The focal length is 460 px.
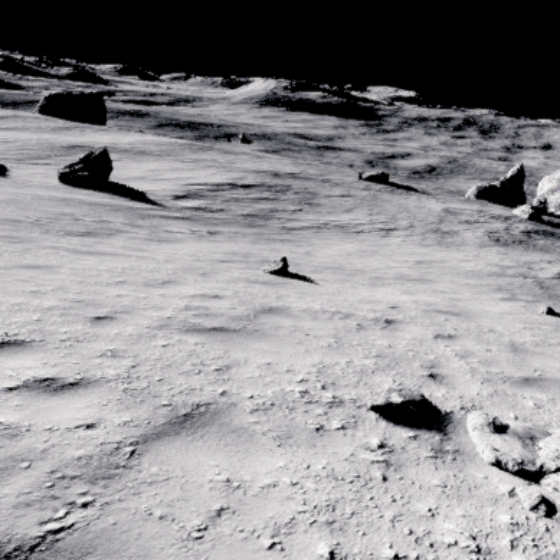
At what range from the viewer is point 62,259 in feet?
30.8

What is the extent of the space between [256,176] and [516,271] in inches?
1000

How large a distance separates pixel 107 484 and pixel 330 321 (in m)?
5.31

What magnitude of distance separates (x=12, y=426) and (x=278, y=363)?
8.75 ft

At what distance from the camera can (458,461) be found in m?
3.56

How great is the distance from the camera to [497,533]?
2.75 m

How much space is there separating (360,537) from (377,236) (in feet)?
68.2

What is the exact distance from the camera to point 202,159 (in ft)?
150

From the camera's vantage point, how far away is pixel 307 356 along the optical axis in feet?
18.8

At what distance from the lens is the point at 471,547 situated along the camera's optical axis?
103 inches

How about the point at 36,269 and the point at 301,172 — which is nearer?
the point at 36,269

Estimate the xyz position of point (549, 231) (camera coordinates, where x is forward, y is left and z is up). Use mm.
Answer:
(31796, -19712, 3583)

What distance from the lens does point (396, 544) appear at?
8.46 feet

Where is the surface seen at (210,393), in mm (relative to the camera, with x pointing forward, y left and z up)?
(4223, 580, -965)

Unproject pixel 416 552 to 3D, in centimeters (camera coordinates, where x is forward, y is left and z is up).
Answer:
(254, -73, -141)

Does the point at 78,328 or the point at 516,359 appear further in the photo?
the point at 516,359

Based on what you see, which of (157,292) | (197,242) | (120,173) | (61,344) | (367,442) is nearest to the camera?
(367,442)

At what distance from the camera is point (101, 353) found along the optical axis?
483cm

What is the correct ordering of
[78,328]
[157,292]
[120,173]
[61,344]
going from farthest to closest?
[120,173] → [157,292] → [78,328] → [61,344]

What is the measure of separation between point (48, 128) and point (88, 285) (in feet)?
223

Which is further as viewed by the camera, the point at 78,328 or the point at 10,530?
the point at 78,328

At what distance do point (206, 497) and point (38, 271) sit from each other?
253 inches

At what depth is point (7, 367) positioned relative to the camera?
4173 millimetres
